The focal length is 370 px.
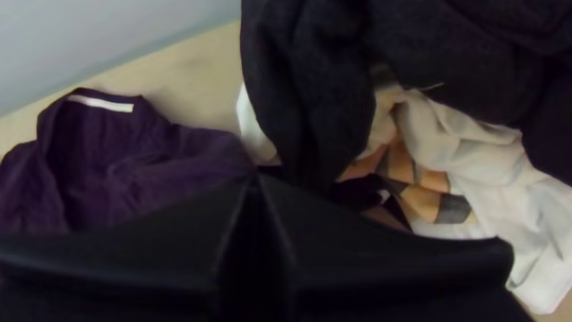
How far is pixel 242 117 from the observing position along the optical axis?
8.19 inches

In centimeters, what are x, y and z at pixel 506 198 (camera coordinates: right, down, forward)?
(11.8, 2.5, 17.0)

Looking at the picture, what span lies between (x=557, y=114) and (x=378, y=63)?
76mm

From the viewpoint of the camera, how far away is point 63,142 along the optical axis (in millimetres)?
349

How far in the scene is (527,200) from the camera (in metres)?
0.165

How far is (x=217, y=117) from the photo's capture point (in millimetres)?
342

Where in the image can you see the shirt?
(109, 166)

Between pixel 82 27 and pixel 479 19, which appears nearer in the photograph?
pixel 479 19

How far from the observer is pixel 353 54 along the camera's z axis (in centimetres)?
11.3

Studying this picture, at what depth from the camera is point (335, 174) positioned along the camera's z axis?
14.9cm

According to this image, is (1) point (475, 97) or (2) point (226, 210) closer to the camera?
(2) point (226, 210)

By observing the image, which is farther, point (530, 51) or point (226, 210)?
point (530, 51)

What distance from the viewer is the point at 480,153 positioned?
6.12 inches

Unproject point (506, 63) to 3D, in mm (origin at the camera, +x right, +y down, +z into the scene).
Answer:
(78, -30, 107)

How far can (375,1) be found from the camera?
10.0 centimetres

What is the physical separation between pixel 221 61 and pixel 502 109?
11.85 inches

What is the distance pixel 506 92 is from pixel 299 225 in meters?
0.101

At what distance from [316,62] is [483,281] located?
0.085m
